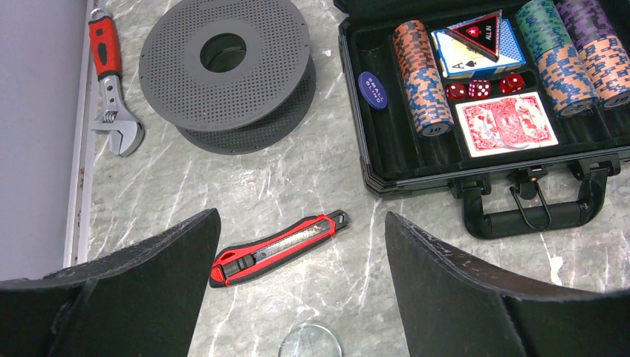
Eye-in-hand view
### If the hand keeps moving straight where it points, how far until the fingertips are level with the triangular marker at (x=478, y=33)? A rough figure will do. Use a full sentence.
Measured along the approach axis, the fingertips are short of the triangular marker at (x=478, y=33) by 288 mm.

### At what distance from the camera does the red-handled wrench at (x=111, y=82) appear? A rough figure will do. Use a full sentence.
By my estimate, the red-handled wrench at (x=111, y=82) is 433 mm from the camera.

### How far sideways must you move the gripper to be aligned with the red-black utility knife at (x=278, y=242)? A rough figure will do. Use a full sentence.
Lining my fingers up with the red-black utility knife at (x=278, y=242) takes a sideways move of 32 mm left.

### Does the end effector have to travel left to line up with the red-handled wrench at (x=111, y=82)? Write 1 for yes and 0 for no.
1

### Are my finger tips less than 200 mm off from the blue round button at (x=372, y=89)? Write 1 for yes and 0 for no.
0

### The red-black utility knife at (x=278, y=242) — how far ahead of the fingertips along the approach axis? A rough figure will do. Use a full sentence.
The approach depth from the fingertips to the red-black utility knife at (x=278, y=242) is about 83 mm.

### Should the hand be moved left or right to match up with the red deck at (x=505, y=123)? Use a full sentence.
With respect to the fingers, the red deck at (x=505, y=123) is located on the right.

### How far should the hand move laterally to line up with the triangular marker at (x=478, y=33)? A rough figure will do. Use a full sentence.
The side-to-side move that centers the gripper on the triangular marker at (x=478, y=33) is 196 mm right.

